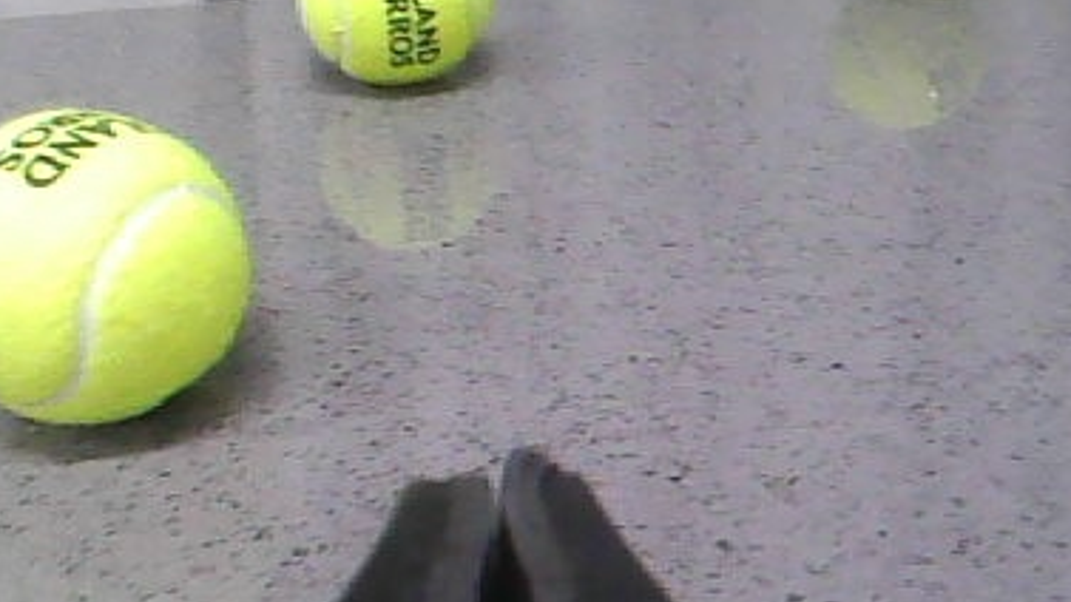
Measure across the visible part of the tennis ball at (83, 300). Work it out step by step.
Actual size ≈ 6.6 cm
Edge pixels: (83, 109), (83, 421)
Size in the image = 421 − 109 = 312 px
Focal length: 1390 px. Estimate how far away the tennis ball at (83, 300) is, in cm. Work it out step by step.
Depth = focal length × actual size ÷ size in the image = 1390 × 6.6 ÷ 312 = 29.4 cm
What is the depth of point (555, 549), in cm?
10.2
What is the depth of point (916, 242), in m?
0.371
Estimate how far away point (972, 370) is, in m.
0.311
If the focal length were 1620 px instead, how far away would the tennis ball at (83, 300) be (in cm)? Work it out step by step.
Depth = focal length × actual size ÷ size in the image = 1620 × 6.6 ÷ 312 = 34.3 cm
